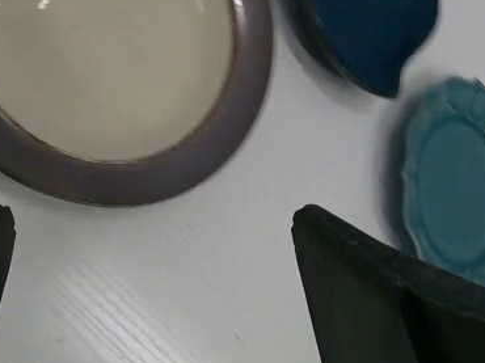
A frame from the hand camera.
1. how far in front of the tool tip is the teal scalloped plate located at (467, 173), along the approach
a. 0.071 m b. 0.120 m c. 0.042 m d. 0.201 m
d
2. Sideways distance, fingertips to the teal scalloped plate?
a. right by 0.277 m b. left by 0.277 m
a
